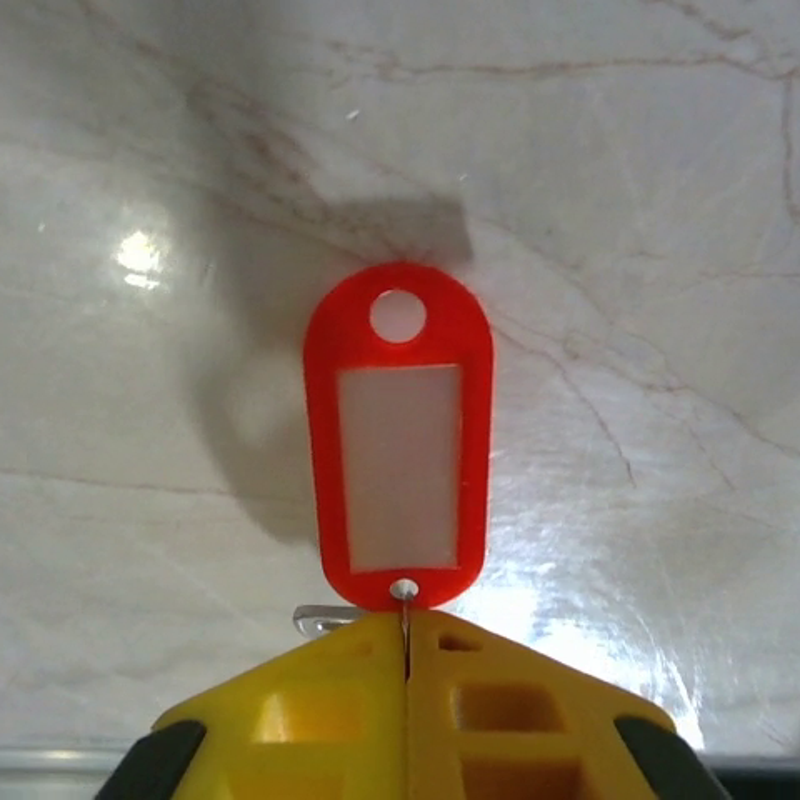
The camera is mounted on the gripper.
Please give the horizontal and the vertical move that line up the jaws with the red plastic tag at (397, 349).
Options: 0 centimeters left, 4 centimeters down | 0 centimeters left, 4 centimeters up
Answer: 0 centimeters left, 4 centimeters up
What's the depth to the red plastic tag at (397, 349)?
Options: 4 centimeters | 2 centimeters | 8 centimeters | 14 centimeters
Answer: 8 centimeters
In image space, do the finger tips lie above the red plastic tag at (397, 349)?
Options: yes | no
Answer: no
